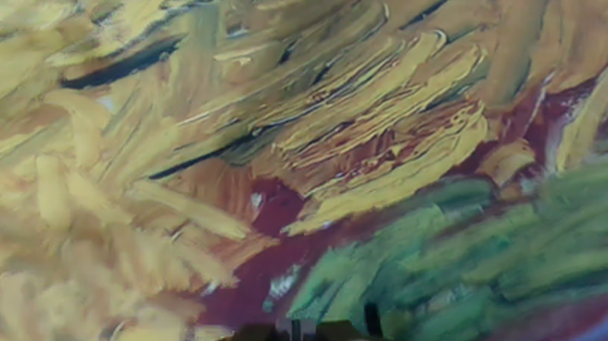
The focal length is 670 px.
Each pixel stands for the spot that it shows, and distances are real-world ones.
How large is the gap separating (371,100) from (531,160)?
0.078 metres

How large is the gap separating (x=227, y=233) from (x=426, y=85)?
0.377 feet

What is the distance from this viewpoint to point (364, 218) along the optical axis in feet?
1.018

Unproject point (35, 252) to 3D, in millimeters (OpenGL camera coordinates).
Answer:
(-123, -37, -311)

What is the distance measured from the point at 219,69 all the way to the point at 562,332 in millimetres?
196

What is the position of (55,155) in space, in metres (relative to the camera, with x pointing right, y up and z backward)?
(-0.114, 0.007, -0.311)

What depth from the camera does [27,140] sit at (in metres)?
0.312

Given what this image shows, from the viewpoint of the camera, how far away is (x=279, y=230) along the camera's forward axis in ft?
1.018

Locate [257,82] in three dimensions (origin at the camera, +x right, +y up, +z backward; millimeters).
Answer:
(-22, 41, -309)

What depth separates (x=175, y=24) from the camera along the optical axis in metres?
0.309

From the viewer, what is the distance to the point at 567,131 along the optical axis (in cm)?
31.0

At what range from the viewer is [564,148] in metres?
0.310

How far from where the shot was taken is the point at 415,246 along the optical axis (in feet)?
1.016

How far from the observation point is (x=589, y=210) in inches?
12.14

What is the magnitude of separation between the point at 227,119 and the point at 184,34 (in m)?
0.044

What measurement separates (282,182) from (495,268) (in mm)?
105

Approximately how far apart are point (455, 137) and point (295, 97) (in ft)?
0.250

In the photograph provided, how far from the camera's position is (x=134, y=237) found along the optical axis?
310 mm
